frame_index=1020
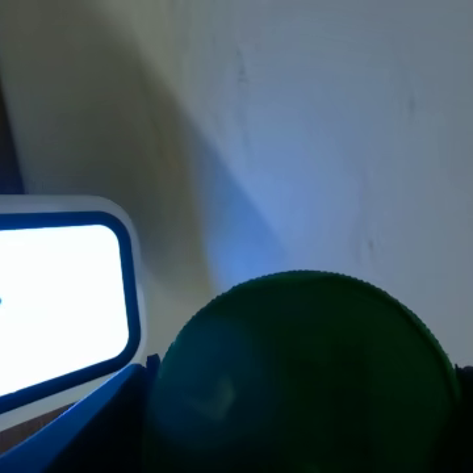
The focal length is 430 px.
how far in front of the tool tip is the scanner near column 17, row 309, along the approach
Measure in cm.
6.7
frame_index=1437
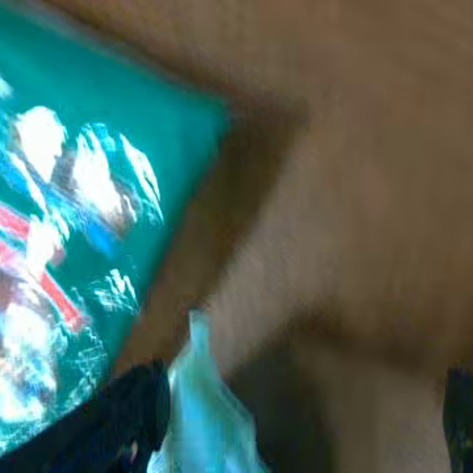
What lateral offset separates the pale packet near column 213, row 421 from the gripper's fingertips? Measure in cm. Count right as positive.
-1.8
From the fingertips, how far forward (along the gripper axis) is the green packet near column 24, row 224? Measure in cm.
4.2
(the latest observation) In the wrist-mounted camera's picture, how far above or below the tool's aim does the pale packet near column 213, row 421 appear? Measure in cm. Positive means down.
+0.8
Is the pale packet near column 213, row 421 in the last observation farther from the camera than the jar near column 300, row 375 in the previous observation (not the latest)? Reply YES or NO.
YES
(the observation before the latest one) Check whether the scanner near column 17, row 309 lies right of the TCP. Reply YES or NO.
NO
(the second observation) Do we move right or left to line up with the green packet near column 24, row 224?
left
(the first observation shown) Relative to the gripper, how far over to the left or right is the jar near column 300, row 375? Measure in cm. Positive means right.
+0.1
